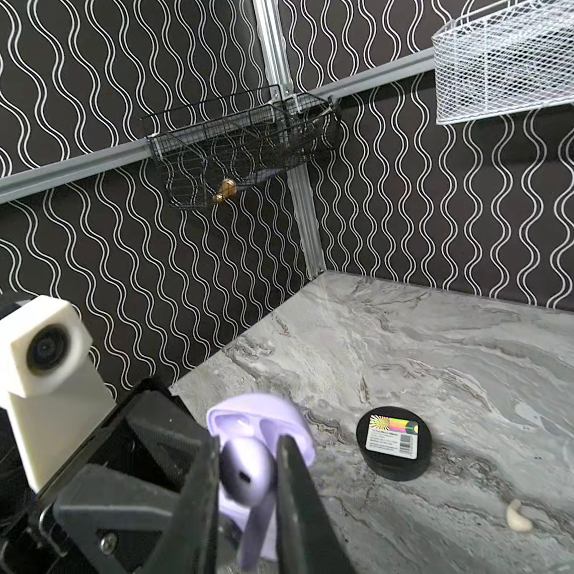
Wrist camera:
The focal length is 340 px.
> How far into the scene is the lilac earbud at (245,473), counting from the camera (inches)?
About 3.4 inches
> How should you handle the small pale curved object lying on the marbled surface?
Pinch it gently, without crushing it.
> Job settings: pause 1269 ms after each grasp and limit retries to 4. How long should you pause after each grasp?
I should pause for 1269 ms after each grasp.
> Calculate the tool-frame translation, excluding approach, that aligns the gripper with the spot at (520,523). Give it in inches.
9.6 inches to the right; 9.6 inches down
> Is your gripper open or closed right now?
Closed around something lilac.
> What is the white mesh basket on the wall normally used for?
It is normally used for storing small items off the work surface.
